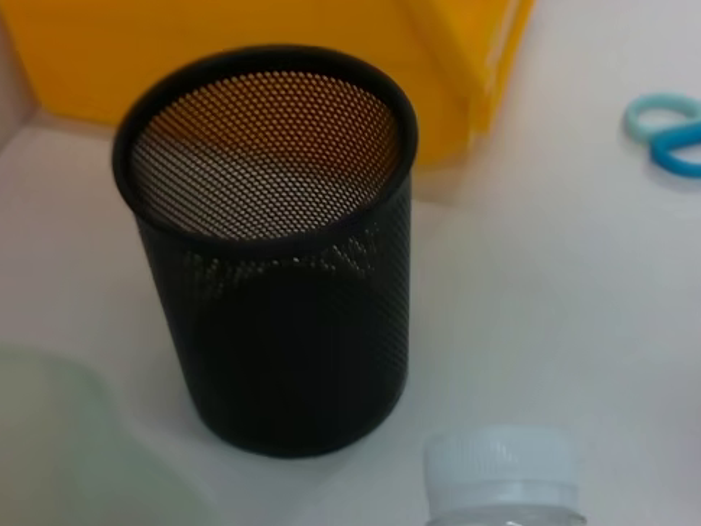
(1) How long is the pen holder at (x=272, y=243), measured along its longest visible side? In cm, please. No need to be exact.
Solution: approx. 13 centimeters
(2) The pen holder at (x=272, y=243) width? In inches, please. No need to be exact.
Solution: approx. 3 inches
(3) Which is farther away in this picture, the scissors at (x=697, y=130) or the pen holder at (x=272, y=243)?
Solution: the scissors
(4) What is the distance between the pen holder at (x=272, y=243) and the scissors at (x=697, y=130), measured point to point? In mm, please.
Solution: approx. 236 millimeters
